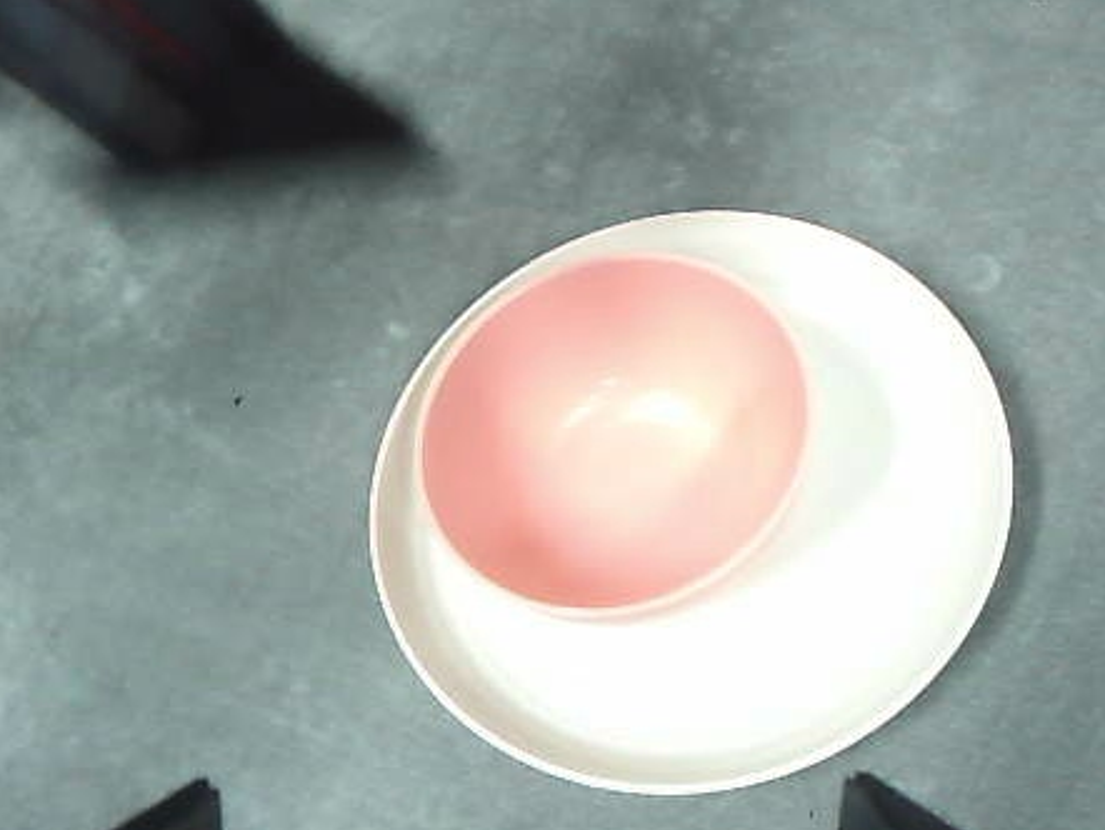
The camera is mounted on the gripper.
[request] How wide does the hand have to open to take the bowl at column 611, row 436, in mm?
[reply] 120 millimeters
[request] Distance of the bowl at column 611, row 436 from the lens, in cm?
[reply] 40.0 centimeters
